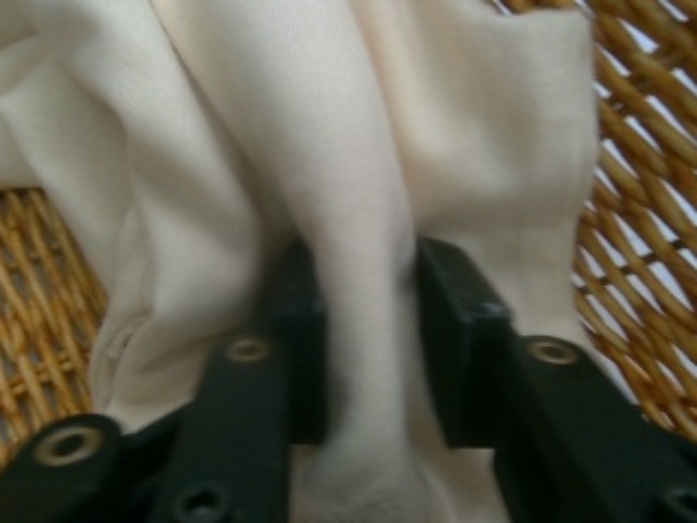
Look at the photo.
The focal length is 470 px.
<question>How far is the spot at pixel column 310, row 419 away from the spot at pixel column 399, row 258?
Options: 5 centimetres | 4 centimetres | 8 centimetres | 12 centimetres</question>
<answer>4 centimetres</answer>
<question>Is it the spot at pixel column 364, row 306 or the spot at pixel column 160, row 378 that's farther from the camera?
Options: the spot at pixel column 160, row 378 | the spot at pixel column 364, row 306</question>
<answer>the spot at pixel column 160, row 378</answer>
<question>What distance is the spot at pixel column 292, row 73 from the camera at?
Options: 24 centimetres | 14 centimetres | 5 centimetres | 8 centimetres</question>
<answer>8 centimetres</answer>
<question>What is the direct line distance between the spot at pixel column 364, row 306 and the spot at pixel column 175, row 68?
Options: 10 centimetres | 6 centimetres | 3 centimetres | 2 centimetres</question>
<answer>6 centimetres</answer>
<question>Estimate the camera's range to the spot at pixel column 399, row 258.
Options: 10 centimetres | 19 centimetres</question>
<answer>10 centimetres</answer>
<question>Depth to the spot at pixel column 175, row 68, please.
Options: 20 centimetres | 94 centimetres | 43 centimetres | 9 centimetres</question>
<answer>9 centimetres</answer>
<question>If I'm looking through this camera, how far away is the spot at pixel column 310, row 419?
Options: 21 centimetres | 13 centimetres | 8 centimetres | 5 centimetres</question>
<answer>8 centimetres</answer>
